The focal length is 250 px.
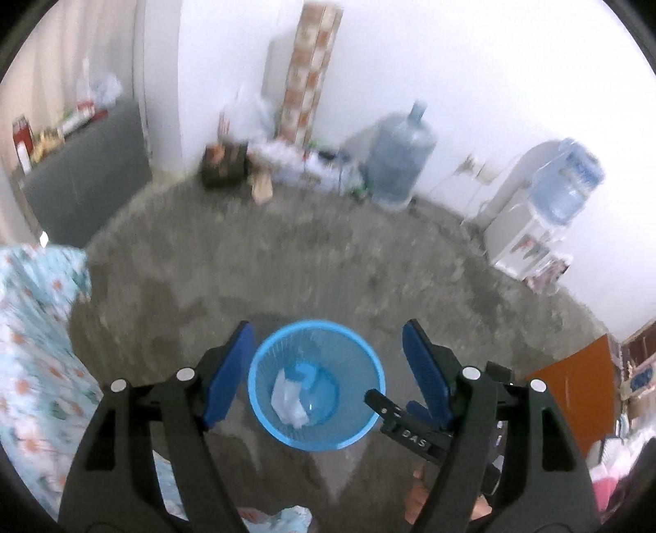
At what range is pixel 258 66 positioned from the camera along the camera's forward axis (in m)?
0.962

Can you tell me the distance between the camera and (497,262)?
1.055m

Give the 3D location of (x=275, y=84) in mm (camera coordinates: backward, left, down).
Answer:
(-1066, 278, -922)

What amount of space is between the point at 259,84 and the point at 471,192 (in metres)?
1.247

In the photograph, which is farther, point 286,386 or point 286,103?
point 286,103

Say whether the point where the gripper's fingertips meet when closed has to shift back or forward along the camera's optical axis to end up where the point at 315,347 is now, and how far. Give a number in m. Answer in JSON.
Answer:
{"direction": "forward", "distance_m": 0.417}

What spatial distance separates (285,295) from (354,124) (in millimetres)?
886

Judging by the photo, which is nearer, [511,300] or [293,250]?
[293,250]

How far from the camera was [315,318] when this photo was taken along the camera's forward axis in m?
0.720

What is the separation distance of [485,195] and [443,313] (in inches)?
27.99

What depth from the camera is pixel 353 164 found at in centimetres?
111.7

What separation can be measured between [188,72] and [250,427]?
46.58 inches

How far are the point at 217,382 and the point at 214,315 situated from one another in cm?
64.6

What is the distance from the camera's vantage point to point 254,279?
0.749m

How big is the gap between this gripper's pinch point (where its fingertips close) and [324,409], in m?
0.551

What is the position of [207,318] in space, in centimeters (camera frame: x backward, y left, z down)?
(-63.8, 34.0, 16.1)

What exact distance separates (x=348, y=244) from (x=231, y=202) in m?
0.482

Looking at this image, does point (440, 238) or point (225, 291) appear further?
point (440, 238)

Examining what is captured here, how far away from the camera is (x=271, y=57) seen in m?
0.966

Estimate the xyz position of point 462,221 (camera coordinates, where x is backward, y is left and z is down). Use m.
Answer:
(-1.225, -0.725, -0.217)

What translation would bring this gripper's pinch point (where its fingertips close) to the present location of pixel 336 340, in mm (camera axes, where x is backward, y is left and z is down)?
(-374, -16, 129)

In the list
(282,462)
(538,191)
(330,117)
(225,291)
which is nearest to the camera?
(282,462)

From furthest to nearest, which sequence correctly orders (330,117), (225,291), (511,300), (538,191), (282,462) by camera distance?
(330,117)
(511,300)
(538,191)
(225,291)
(282,462)

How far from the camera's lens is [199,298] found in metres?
0.666

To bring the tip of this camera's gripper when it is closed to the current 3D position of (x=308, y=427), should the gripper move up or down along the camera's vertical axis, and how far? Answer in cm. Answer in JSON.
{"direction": "down", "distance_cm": 34.9}

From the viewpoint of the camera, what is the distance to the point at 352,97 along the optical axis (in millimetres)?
1000

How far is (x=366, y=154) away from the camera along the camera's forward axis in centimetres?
119.8
